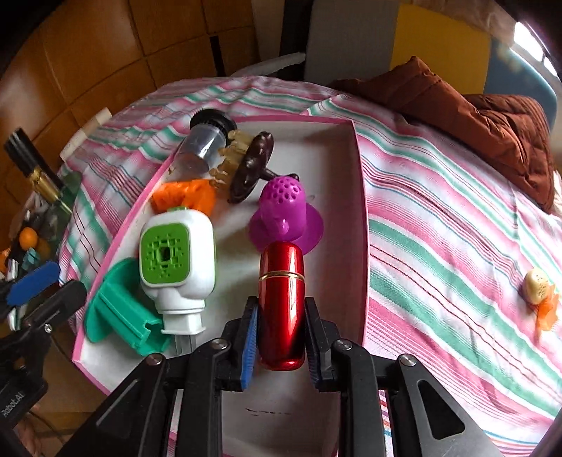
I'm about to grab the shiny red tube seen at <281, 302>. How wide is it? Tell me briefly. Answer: It's about 0.9 inches across.
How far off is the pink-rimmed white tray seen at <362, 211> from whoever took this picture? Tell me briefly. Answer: Approximately 5.5 inches.
